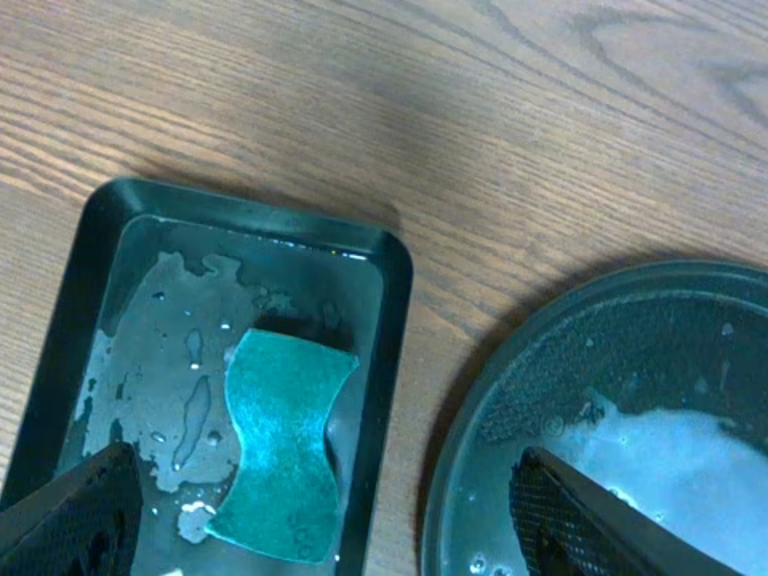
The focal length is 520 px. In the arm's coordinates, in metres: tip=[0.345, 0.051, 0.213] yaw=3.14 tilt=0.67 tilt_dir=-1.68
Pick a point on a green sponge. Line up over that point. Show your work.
Green sponge: pixel (276, 519)
Going straight down, the gripper lands at: (294, 424)
Gap right in the image: about -0.009 m
Gap up in the image: about -0.048 m
Image right, in the arm's axes = (cos(yaw), sin(yaw)) = (cos(3.14), sin(3.14)) = (-1.000, 0.002)
Image up, in the arm's axes = (-sin(yaw), cos(yaw)) = (-0.002, -1.000)
Move = gap right * image right + gap up * image up = -0.009 * (-1.000, 0.002) + (-0.048) * (-0.002, -1.000) = (0.009, 0.048) m
Target = tip + move = (0.345, 0.051) + (0.009, 0.048) = (0.354, 0.099) m
Distance to move = sqrt(0.009^2 + 0.048^2) = 0.049 m
Lined up before the move (within 0.02 m)? 0.049 >= 0.02, so no
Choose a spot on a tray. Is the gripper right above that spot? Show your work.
Tray: pixel (200, 266)
Going straight down, the gripper lands at: (294, 424)
Gap right in the image: about -0.059 m
Gap up in the image: about 0.094 m
Image right, in the arm's axes = (cos(yaw), sin(yaw)) = (cos(3.14), sin(3.14)) = (-1.000, 0.002)
Image up, in the arm's axes = (-sin(yaw), cos(yaw)) = (-0.002, -1.000)
Move = gap right * image right + gap up * image up = -0.059 * (-1.000, 0.002) + 0.094 * (-0.002, -1.000) = (0.059, -0.094) m
Target = tip + move = (0.345, 0.051) + (0.059, -0.094) = (0.404, -0.043) m
Distance to move = sqrt(0.059^2 + (-0.094)^2) = 0.111 m
Lined up (within 0.02 m)? 0.111 >= 0.02, so no
